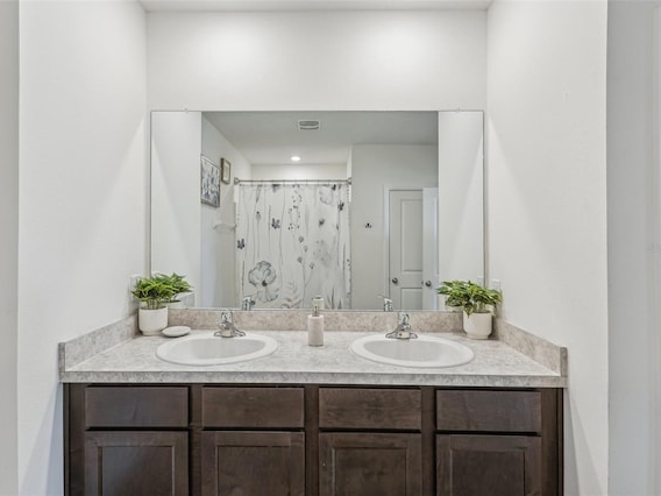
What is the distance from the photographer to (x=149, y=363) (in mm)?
1417

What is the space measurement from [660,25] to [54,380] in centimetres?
223

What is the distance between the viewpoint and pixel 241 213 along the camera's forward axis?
2036mm

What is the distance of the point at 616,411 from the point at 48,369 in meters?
1.83

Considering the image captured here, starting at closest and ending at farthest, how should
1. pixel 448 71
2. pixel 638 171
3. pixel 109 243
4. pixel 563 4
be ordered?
pixel 638 171, pixel 563 4, pixel 109 243, pixel 448 71

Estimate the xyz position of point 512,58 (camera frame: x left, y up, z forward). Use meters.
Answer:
(-0.81, 0.84, 1.68)

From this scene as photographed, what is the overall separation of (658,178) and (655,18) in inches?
18.3

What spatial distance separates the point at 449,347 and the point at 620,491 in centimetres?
69

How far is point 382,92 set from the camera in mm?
1945

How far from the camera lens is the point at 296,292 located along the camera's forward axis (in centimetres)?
202

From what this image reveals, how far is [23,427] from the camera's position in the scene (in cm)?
116

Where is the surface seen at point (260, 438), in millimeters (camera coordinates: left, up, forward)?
(258, -693, 1345)

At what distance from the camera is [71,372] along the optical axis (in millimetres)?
1322

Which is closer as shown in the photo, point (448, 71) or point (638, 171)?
point (638, 171)

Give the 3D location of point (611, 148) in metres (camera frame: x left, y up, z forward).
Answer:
(-0.82, 0.29, 1.11)

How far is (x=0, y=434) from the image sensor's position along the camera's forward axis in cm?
113

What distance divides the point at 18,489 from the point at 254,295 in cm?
115

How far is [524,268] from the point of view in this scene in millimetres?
1591

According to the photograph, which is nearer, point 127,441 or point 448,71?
point 127,441

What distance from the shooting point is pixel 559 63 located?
1.34 metres

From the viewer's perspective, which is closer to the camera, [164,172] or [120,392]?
[120,392]

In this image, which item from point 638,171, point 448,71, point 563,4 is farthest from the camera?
point 448,71

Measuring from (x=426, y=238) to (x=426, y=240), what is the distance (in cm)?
1
